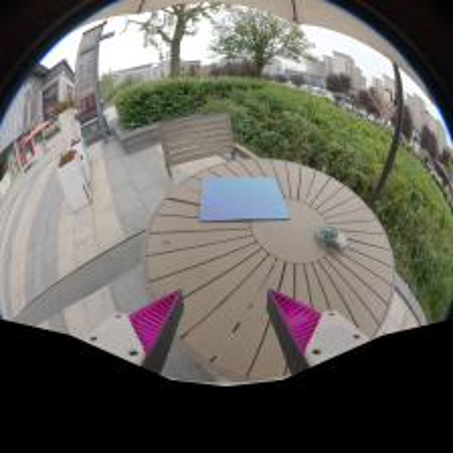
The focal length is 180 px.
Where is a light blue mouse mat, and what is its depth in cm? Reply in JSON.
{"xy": [245, 197], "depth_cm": 55.6}
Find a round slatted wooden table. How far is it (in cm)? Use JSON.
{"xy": [223, 274], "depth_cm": 38.5}
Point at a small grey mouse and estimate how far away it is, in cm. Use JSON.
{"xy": [332, 239], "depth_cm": 41.2}
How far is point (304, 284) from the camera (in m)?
0.361
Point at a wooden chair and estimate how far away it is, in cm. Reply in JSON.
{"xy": [197, 142], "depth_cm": 103.5}
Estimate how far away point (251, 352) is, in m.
0.261
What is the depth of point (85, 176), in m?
1.732
